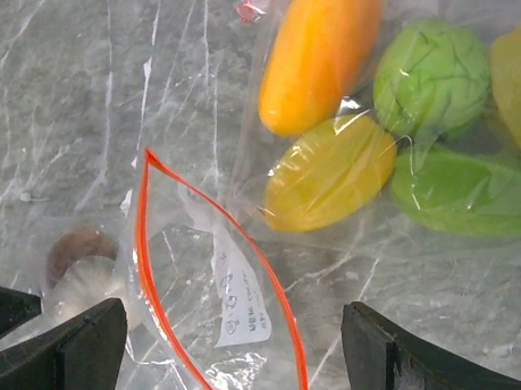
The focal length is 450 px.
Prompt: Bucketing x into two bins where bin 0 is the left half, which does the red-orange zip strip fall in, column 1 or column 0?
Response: column 0

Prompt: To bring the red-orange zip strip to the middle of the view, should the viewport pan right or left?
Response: left

